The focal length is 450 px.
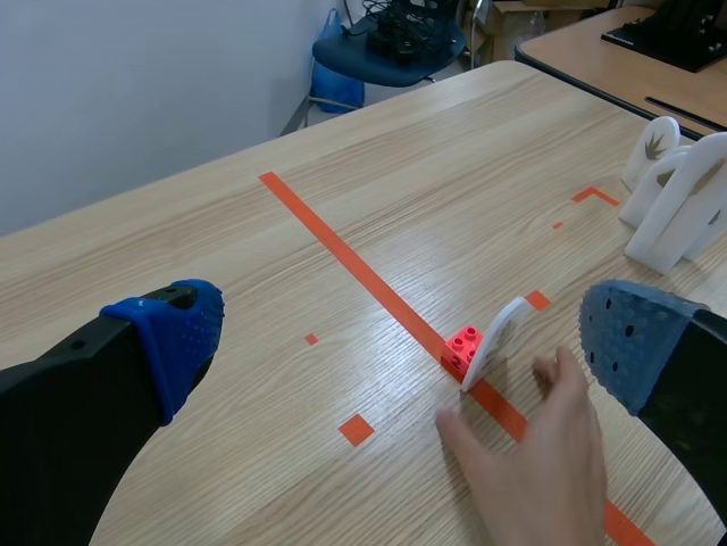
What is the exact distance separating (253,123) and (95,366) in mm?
1533

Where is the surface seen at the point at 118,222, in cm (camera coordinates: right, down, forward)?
(-27.3, -6.5, 48.6)

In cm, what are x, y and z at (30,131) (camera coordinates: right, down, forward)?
(-58.9, -26.3, 77.1)

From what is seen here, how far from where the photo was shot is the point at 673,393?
8.3 cm

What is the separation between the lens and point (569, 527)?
23.9 cm

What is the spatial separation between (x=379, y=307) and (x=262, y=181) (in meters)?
0.23

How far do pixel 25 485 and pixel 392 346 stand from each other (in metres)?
0.34

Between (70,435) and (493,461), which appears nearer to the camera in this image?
(70,435)

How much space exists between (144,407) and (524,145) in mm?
615

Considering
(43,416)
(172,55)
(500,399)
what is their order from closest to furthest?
(43,416) → (500,399) → (172,55)

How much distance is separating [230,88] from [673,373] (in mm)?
1413

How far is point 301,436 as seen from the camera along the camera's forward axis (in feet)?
1.11

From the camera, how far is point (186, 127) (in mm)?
1162

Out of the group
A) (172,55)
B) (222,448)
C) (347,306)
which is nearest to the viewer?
(222,448)

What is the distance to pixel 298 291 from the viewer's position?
0.43 meters

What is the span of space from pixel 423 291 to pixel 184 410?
233mm

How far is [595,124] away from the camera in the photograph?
0.65m

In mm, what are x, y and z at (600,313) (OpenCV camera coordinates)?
(53, 7, 102)

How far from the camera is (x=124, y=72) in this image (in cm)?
92.7

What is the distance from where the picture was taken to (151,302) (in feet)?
0.29

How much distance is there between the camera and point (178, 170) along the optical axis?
1.18 meters

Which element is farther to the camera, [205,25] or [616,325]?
[205,25]

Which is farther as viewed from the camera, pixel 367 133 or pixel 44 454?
pixel 367 133
